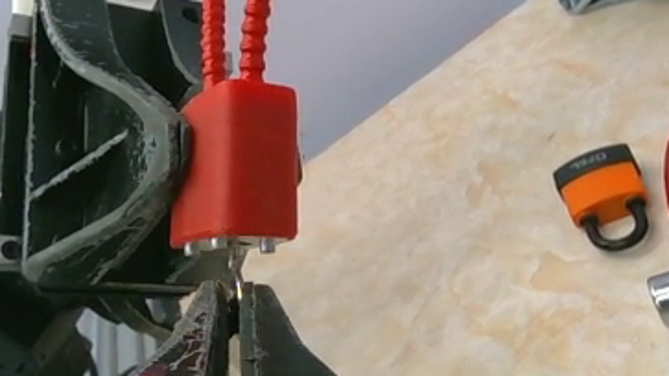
Euclidean distance to the orange padlock from fingertips	33.0 cm.
